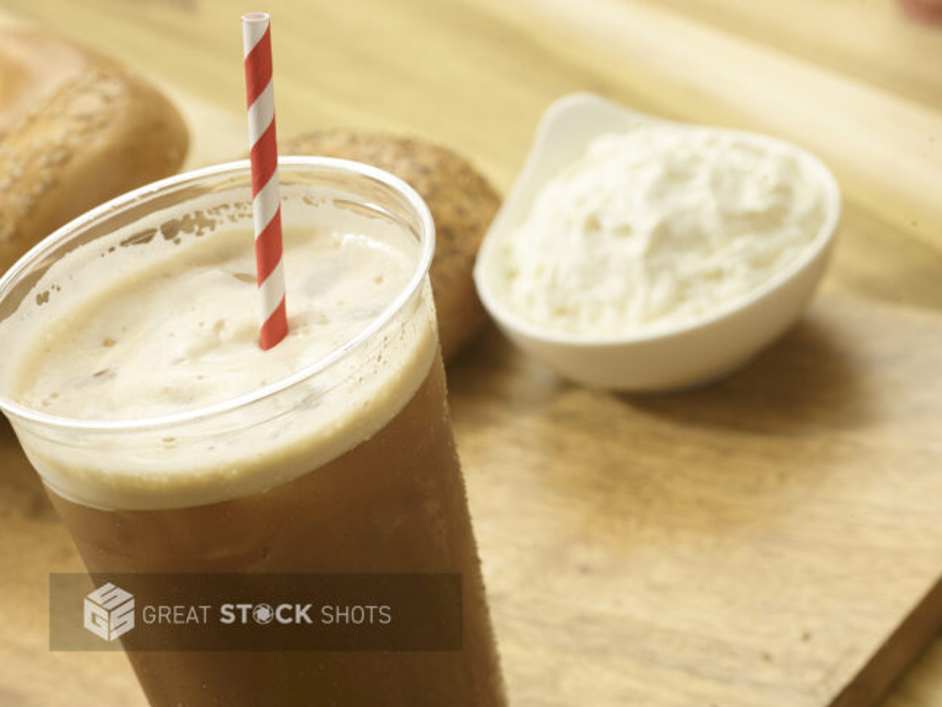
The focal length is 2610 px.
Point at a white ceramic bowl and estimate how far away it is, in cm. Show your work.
Position in the image: (653, 345)
Endpoints: (498, 211), (780, 332)
Size in the image = sqrt((780 - 498)^2 + (332 - 211)^2) = 307 px
True size: about 7.9 cm
Distance = focal length * true size / size in the image = 2610 * 7.9 / 307 = 67.2 cm
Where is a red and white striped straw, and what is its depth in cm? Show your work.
Position in the image: (263, 177)
Endpoints: (254, 13), (273, 344)
Size in the image = sqrt((273 - 254)^2 + (344 - 13)^2) = 332 px
True size: about 6.2 cm
Distance = focal length * true size / size in the image = 2610 * 6.2 / 332 = 48.7 cm
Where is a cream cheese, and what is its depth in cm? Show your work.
Position in the image: (660, 231)
Endpoints: (507, 276), (817, 181)
Size in the image = sqrt((817 - 507)^2 + (276 - 181)^2) = 324 px
True size: about 8.3 cm
Distance = focal length * true size / size in the image = 2610 * 8.3 / 324 = 66.9 cm
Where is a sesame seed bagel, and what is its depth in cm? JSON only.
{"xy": [10, 221], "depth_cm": 71.3}
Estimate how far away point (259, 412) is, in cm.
48.9
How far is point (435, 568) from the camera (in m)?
0.53
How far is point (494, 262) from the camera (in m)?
0.70
